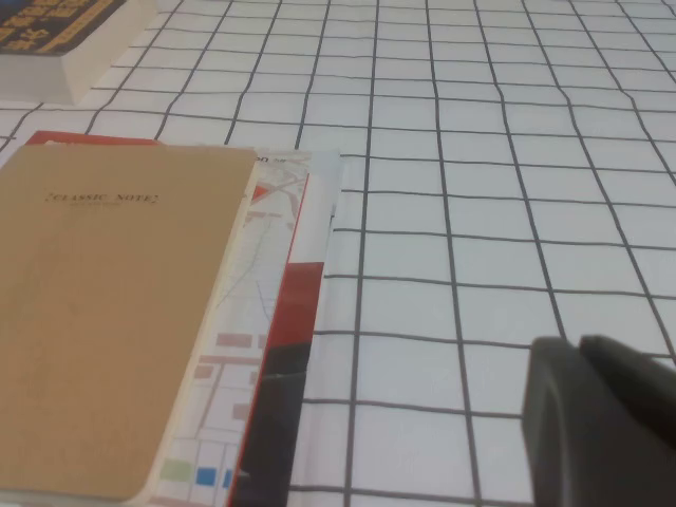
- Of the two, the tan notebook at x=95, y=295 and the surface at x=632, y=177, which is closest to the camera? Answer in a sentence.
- The tan notebook at x=95, y=295 and the surface at x=632, y=177 differ in depth, and the closer of them is the tan notebook at x=95, y=295.
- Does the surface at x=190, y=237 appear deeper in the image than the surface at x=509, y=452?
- yes
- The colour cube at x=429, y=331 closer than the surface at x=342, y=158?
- I don't see a colour cube.
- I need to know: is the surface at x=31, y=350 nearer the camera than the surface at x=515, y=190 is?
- yes
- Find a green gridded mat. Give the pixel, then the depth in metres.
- This photo doesn't show any green gridded mat.
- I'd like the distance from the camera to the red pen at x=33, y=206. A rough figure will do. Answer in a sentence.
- I can't find the red pen in this picture.
